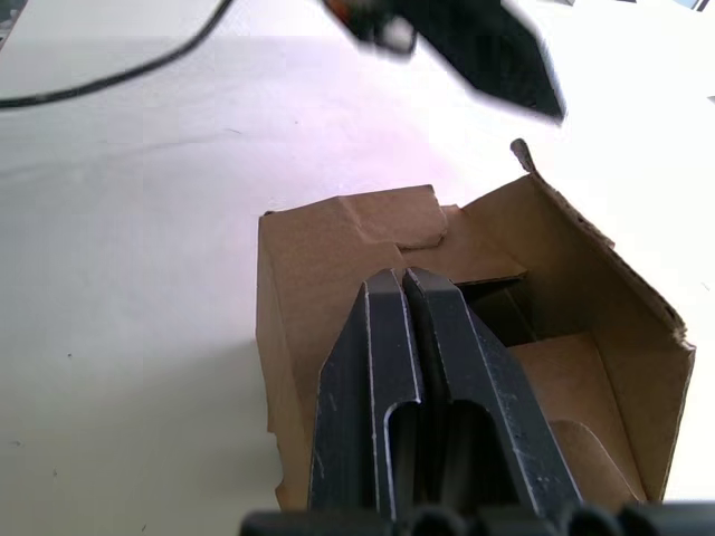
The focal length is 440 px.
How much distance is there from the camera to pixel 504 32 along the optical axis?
0.14m

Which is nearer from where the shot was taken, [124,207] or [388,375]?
[388,375]

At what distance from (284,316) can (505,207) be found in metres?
0.07

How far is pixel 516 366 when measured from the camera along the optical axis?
0.221ft

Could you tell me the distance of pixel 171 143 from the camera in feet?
0.74

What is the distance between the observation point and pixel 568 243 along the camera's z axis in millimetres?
100

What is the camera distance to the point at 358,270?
0.373 ft

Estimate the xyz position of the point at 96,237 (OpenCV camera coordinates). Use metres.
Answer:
(-0.109, -0.012, 0.180)

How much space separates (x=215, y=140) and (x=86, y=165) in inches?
2.47

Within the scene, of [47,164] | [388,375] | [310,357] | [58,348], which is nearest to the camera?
[388,375]

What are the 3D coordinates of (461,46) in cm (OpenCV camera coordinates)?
(3.4, -7.3, 14.4)

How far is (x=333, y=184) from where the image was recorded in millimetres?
224

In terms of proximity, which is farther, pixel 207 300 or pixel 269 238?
pixel 207 300

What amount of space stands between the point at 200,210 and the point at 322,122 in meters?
0.10

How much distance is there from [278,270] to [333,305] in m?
0.02

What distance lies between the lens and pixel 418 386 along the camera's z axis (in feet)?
0.20

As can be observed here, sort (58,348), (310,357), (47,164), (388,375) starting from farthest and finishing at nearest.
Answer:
(47,164)
(58,348)
(310,357)
(388,375)

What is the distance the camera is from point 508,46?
138 millimetres

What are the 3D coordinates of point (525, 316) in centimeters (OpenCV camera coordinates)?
(4.5, 1.4, 11.7)

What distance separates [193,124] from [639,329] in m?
0.23

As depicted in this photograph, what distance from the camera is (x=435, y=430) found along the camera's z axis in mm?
62

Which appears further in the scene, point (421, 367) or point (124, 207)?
point (124, 207)

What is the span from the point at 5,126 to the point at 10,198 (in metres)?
0.05
